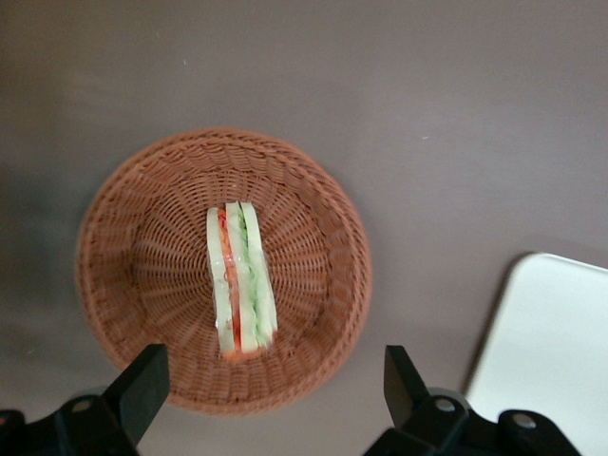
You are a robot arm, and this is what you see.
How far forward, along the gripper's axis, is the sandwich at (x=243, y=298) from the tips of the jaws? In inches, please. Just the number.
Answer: 5.9
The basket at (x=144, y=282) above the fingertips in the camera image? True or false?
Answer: true
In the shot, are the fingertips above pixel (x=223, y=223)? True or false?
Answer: false
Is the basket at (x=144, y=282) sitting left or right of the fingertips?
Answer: left
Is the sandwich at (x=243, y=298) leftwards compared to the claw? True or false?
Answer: true
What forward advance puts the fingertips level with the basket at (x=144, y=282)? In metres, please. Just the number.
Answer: 0.241
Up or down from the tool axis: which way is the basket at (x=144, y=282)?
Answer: down
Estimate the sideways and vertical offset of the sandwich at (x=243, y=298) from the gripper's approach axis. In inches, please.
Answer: 1.6 to the left, then 1.2 down
